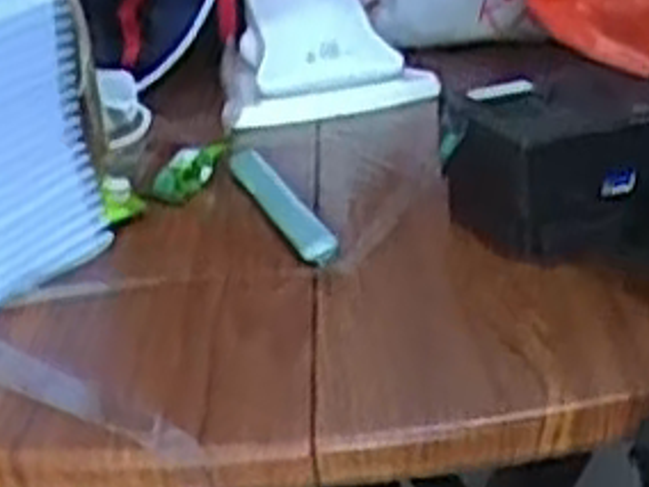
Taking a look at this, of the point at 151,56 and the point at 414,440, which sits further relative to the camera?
the point at 151,56

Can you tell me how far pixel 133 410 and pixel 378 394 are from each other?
82 mm

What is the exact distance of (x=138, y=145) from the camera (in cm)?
68.0

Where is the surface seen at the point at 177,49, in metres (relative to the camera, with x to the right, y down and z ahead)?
(-0.083, -0.109, 0.773)

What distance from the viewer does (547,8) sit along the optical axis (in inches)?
26.49

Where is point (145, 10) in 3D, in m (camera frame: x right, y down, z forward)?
(-0.104, -0.136, 0.799)

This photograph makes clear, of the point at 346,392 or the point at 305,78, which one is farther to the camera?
the point at 305,78

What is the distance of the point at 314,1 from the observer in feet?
2.306

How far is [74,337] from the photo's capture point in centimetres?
48.2

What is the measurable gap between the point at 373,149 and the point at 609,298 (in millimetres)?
202

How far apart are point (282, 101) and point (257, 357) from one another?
0.869 ft

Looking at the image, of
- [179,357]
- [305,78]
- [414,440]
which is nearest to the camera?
[414,440]

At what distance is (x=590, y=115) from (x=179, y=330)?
16.9cm

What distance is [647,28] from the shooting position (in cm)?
64.0

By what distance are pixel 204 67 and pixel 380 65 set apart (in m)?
0.147

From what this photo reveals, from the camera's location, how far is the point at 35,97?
1.751ft

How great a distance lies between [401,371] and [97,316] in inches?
4.78

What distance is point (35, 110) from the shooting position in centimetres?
53.5

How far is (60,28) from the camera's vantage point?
1.771 ft

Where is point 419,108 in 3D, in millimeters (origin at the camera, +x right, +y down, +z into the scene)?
(48, -68, 696)

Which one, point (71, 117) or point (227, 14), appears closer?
point (71, 117)

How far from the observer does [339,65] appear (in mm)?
692

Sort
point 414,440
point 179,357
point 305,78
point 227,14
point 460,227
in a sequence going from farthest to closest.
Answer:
1. point 227,14
2. point 305,78
3. point 460,227
4. point 179,357
5. point 414,440
